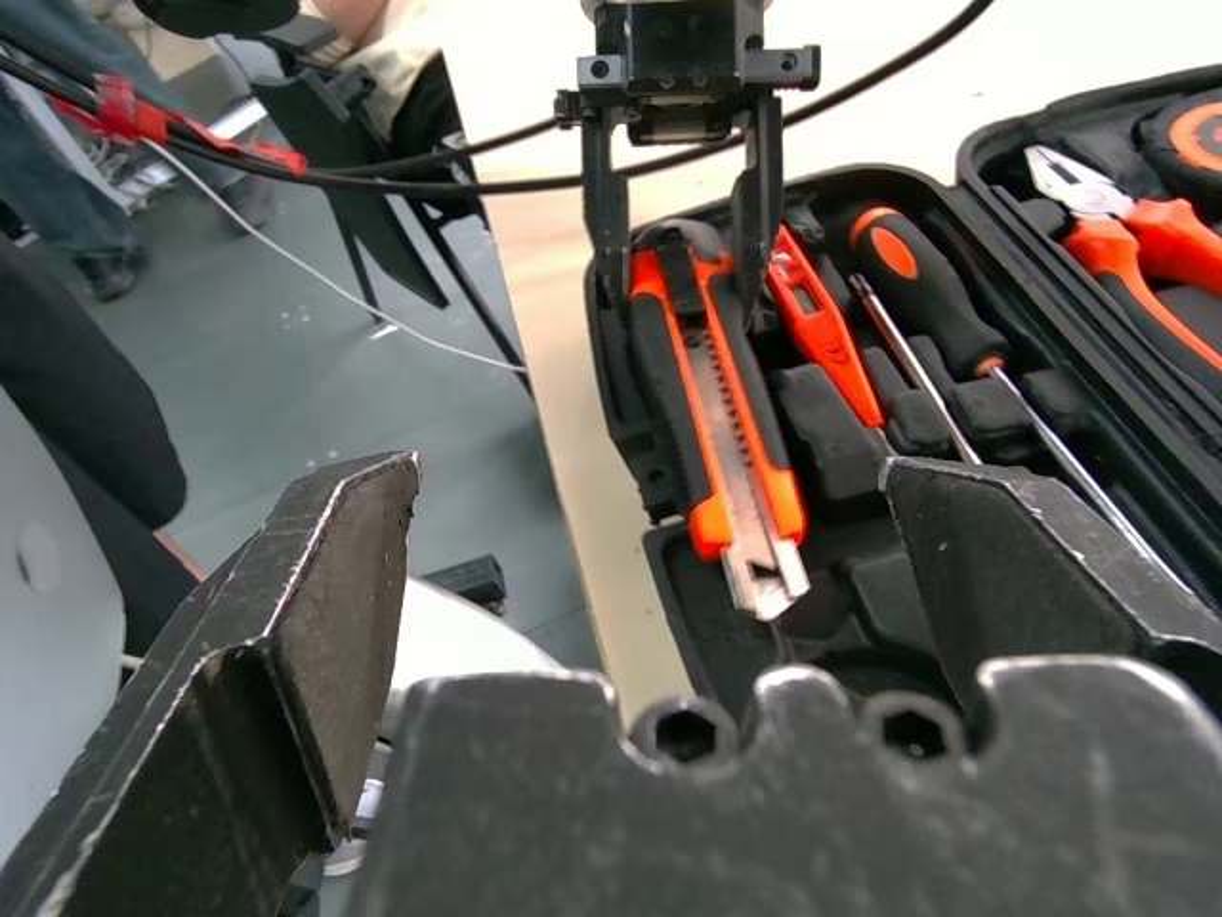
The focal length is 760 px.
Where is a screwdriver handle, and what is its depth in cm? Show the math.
Pixel: (902, 262)
Edge pixels: (897, 316), (954, 271)
Size in pixels = sqrt((954 - 897)^2 + (316 - 271)^2) = 73 px
Physical size: about 2.4 cm
Distance from the camera = focal length * physical size / size in pixels = 760 * 2.4 / 73 = 25.0 cm
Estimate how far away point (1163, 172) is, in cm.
27.0
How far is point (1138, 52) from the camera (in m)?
0.36
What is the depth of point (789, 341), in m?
0.27
